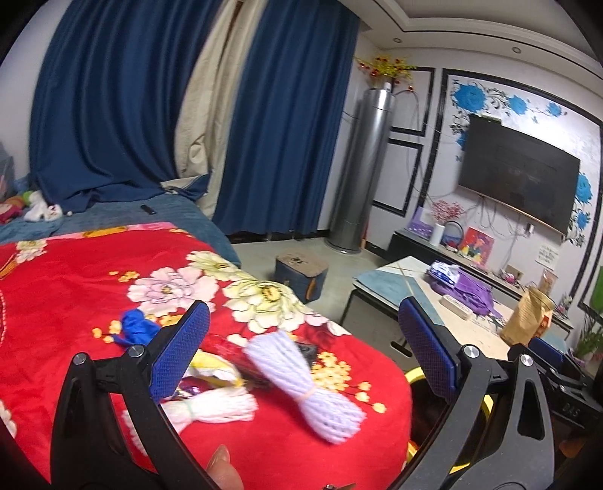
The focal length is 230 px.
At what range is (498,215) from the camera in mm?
1520

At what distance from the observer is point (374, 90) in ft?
6.380

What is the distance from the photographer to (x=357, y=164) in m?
2.213

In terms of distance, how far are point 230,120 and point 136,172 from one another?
788 millimetres

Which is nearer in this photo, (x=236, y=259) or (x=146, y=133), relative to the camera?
(x=236, y=259)

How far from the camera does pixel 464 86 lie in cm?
154.0

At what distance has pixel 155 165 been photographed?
1.279 m

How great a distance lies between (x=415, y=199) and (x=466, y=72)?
160.6 centimetres

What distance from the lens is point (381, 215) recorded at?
247.0 centimetres

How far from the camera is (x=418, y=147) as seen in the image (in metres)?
2.067

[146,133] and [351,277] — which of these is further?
[351,277]

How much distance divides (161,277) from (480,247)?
89.37 inches

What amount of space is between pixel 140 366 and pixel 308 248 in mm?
2243

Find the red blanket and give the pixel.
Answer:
[264, 452]

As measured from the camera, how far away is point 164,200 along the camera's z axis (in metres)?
1.145

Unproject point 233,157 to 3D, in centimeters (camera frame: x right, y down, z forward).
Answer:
(-52.3, -63.8, 166.4)

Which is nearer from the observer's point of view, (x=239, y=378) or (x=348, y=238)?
(x=239, y=378)

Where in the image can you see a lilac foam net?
(302, 381)

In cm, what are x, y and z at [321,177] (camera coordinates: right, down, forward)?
(19.3, -61.7, 221.9)
